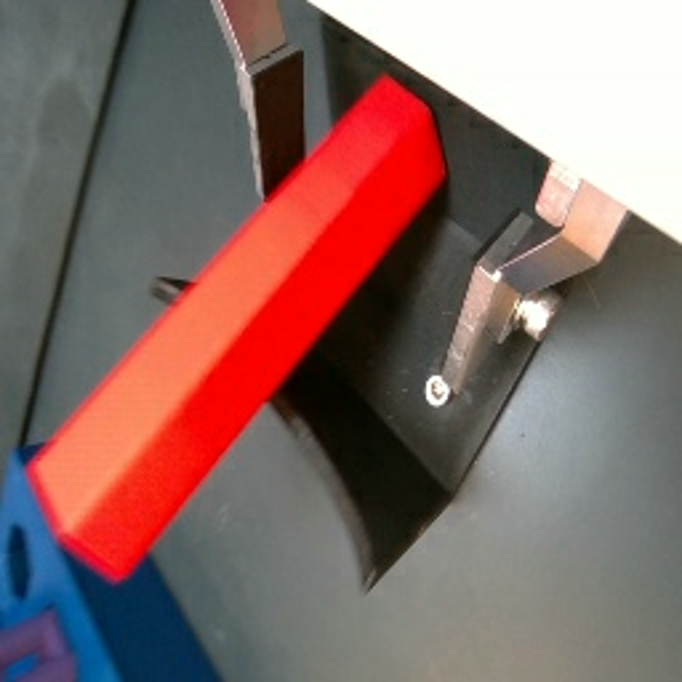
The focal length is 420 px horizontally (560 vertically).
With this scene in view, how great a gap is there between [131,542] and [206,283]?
6.2 centimetres

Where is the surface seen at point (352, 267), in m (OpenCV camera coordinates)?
(0.007, -0.019, 0.143)

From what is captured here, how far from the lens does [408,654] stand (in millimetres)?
187

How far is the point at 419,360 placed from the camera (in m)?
0.177

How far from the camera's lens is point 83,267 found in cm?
34.1

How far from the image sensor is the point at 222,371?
12.4cm

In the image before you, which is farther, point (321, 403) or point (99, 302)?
point (99, 302)

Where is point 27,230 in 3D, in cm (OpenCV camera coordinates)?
(-24.7, -6.9, 33.5)

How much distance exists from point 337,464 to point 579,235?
0.290 feet

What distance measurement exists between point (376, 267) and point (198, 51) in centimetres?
17.4

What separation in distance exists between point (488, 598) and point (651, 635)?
0.172 ft

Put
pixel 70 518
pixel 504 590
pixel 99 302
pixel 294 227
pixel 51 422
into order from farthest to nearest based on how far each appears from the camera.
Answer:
pixel 51 422 → pixel 99 302 → pixel 504 590 → pixel 294 227 → pixel 70 518

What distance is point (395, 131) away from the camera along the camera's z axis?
0.143 m

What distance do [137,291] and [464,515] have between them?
248 millimetres

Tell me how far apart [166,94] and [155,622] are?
0.851 ft

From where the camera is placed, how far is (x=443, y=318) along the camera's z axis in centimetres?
17.1

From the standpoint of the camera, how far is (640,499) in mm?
141

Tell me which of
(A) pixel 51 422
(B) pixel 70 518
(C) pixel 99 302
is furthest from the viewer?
(A) pixel 51 422

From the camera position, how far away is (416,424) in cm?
17.8

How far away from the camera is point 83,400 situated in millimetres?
342

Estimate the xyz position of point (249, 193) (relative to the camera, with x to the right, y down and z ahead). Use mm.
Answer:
(-48, -65, 240)

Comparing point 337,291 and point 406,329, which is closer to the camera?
point 337,291

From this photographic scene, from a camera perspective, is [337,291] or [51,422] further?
[51,422]
